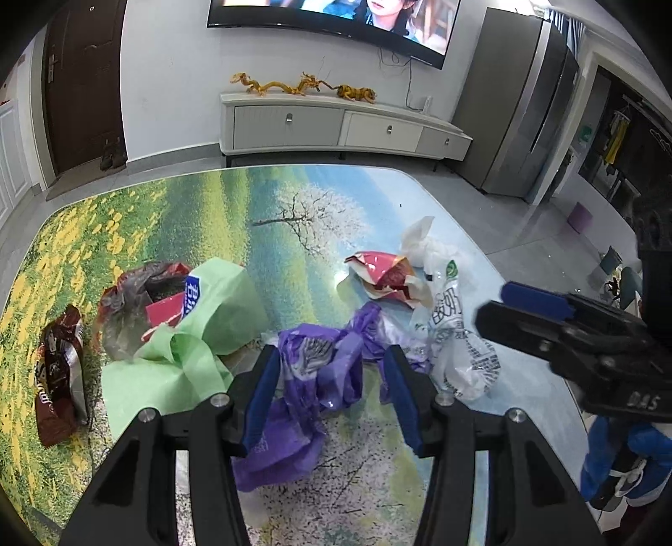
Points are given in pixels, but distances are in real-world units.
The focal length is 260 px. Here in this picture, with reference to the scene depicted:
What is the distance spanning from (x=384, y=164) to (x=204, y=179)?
1.601 metres

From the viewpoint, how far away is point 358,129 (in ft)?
4.203

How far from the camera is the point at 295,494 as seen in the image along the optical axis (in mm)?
101

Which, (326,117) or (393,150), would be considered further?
(393,150)

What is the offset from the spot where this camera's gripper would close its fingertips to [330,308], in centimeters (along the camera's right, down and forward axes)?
(-0.1, -1.6, 5.6)

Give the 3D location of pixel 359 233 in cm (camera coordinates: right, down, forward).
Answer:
(2.6, -4.9, 25.0)

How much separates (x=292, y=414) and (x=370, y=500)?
2.77 inches

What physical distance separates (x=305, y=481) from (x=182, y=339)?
0.097m

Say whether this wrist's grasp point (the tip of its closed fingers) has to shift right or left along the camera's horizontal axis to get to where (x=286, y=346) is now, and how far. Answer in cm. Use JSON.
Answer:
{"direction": "left", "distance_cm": 2.2}

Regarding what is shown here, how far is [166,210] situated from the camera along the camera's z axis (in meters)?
0.225

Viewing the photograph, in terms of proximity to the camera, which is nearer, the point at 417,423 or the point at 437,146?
the point at 417,423

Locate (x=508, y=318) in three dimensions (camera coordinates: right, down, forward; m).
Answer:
(0.078, 0.016, 0.095)

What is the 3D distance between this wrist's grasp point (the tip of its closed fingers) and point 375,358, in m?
0.035

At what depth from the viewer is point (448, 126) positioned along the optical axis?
1522mm

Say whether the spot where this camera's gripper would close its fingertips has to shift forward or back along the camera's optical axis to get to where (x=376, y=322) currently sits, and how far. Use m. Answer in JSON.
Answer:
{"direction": "forward", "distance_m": 0.027}

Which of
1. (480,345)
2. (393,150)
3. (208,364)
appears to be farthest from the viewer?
(393,150)

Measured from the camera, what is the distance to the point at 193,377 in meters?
0.089

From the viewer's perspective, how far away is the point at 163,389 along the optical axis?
8.2 cm

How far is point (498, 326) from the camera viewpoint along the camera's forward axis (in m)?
0.098

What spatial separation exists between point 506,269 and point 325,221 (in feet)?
4.000

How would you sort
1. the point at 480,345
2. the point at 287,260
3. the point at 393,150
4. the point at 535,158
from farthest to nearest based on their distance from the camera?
the point at 535,158 → the point at 393,150 → the point at 287,260 → the point at 480,345

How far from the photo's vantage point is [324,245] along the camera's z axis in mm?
229

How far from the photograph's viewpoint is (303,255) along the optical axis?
0.216 metres

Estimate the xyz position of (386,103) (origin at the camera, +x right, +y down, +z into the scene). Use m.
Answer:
(0.370, -1.238, 1.448)

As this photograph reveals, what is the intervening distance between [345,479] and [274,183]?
0.297m

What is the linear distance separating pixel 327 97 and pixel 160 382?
1536mm

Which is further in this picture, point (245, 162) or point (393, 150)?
point (393, 150)
